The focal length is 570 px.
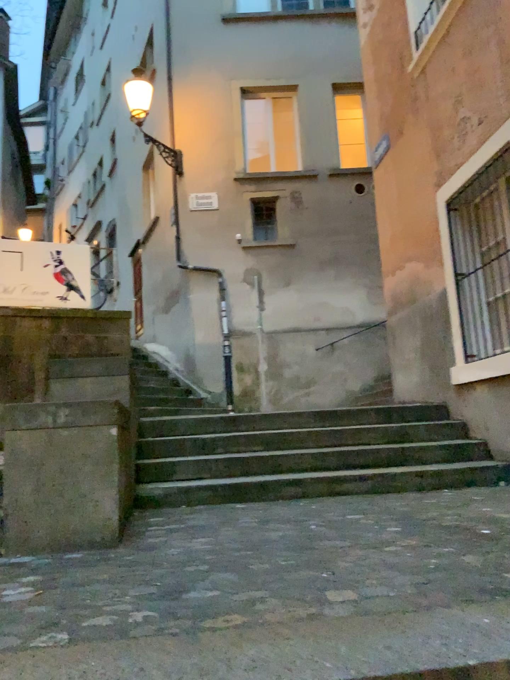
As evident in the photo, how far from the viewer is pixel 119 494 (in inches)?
102

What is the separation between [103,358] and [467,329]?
9.84 feet

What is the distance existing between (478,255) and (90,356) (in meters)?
3.17

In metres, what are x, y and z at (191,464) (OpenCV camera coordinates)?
(-0.47, 1.00, 4.26)

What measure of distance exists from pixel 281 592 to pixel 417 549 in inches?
28.0

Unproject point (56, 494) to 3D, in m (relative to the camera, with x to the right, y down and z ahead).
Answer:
(-0.88, 0.72, 2.51)

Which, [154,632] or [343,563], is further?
[343,563]

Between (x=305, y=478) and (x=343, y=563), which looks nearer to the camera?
(x=343, y=563)

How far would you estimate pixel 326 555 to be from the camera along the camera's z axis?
82.2 inches

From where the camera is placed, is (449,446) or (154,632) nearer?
(154,632)

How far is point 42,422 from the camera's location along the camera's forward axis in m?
2.56

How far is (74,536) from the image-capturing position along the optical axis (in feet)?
8.14

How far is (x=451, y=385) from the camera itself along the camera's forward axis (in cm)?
488

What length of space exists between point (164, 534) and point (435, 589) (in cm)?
148

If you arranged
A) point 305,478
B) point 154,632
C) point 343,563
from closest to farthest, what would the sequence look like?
point 154,632 → point 343,563 → point 305,478

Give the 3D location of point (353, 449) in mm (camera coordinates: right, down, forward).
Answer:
(773, 903, 4395)

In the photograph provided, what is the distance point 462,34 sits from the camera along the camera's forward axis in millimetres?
4574

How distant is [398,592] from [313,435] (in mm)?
3051

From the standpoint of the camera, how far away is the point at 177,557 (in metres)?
2.18

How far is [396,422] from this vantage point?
4.78 m

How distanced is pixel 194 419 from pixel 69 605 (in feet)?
10.6

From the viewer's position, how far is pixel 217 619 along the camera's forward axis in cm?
145

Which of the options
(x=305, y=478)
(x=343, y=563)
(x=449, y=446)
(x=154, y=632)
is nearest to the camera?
(x=154, y=632)
